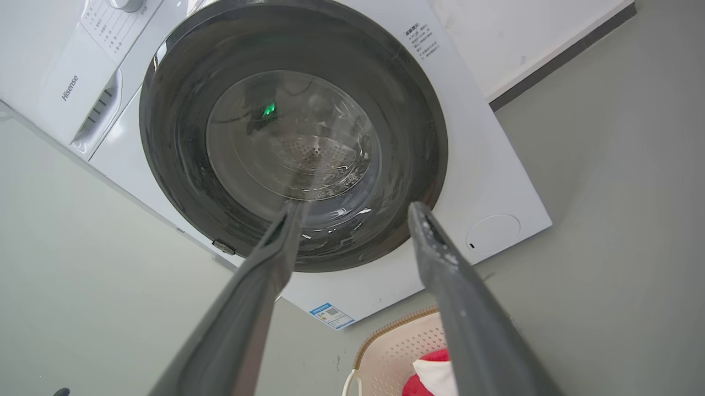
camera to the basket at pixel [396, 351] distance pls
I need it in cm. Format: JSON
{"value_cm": 54.5}
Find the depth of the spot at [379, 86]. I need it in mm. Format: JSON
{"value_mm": 370}
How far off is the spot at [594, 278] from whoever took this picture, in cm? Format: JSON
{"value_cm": 47.8}
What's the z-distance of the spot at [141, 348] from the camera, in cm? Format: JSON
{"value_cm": 117.7}
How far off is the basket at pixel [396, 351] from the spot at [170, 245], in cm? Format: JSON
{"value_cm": 123.4}
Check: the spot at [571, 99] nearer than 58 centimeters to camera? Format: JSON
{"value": false}
